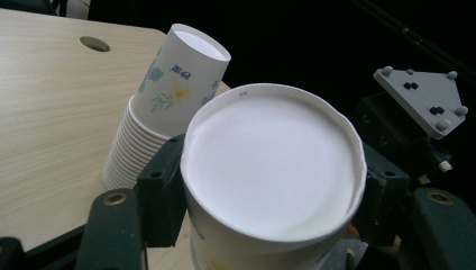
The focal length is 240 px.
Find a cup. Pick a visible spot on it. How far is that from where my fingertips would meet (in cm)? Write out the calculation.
Where the fingertips would meet: pixel (258, 151), depth ≈ 11.4 cm
Cup: pixel (273, 167), depth ≈ 8.0 cm
Ahead = object depth - fingertip depth = 8.0 - 11.4 = -3.4 cm
Right of the fingertips ≈ 0.2 cm
Down from the fingertips ≈ 0.3 cm
Distance = √(ahead² + right² + down²) = √((-3.4)² + 0.2² + 0.3²) = 3.4 cm
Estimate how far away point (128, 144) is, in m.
0.22
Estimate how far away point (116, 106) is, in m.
0.36
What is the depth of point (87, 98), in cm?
33.6
